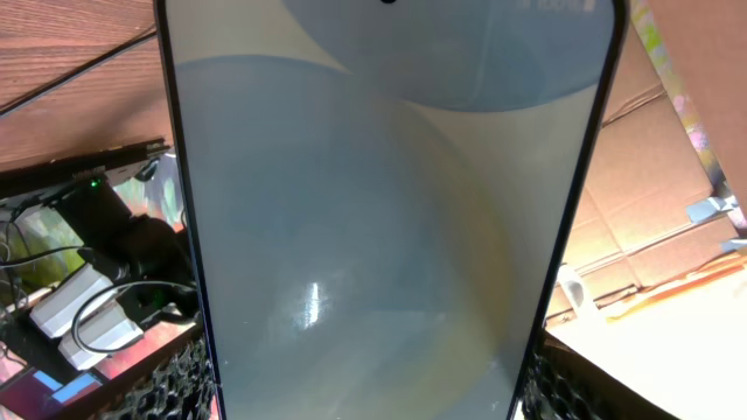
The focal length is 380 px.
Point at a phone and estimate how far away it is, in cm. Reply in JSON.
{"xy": [385, 118], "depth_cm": 6.8}
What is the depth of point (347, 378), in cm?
8.7
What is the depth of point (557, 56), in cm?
6.3
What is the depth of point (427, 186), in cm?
7.2
